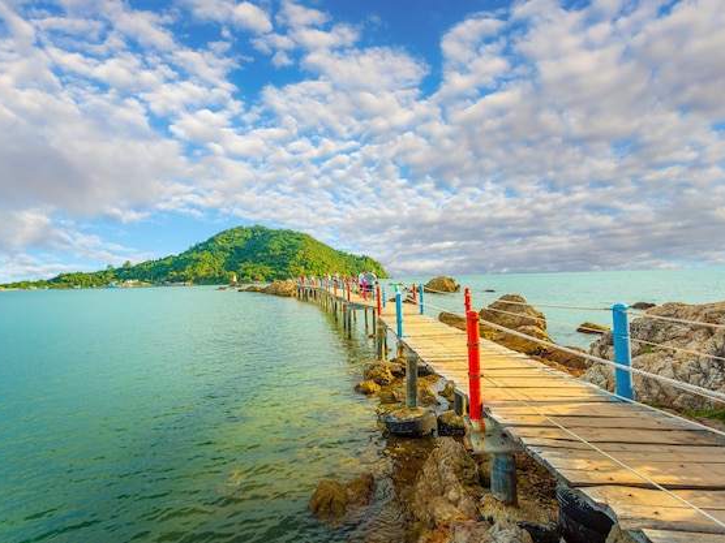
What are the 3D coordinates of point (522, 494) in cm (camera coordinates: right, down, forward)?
(268, 377, 675)

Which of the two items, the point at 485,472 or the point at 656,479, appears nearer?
the point at 656,479

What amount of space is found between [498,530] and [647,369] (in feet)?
19.3

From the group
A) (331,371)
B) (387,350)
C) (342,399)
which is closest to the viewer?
(342,399)

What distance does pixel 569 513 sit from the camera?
5007 millimetres

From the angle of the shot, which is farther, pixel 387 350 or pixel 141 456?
pixel 387 350

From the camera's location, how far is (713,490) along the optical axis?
368 cm

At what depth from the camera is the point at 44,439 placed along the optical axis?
1187cm

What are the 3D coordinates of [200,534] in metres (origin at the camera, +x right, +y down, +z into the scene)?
(-2.97, 4.83, 7.14)

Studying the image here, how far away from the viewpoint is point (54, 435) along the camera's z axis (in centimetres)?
1213

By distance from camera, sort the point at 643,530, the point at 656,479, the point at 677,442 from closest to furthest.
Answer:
the point at 643,530 < the point at 656,479 < the point at 677,442

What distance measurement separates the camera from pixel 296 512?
7.67 m

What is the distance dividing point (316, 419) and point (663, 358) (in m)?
9.23

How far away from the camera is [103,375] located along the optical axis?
64.0 feet

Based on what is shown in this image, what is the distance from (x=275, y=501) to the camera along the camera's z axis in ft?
26.4

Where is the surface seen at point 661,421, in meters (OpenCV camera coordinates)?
(3.92, 1.98, 5.32)

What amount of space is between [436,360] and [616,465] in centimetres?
549

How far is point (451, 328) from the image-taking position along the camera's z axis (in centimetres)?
1478

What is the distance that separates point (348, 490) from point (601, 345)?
850cm

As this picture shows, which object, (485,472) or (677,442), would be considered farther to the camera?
(485,472)

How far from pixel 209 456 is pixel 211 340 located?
2001 centimetres

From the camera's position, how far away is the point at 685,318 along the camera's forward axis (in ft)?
35.6

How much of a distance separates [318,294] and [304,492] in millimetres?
48339
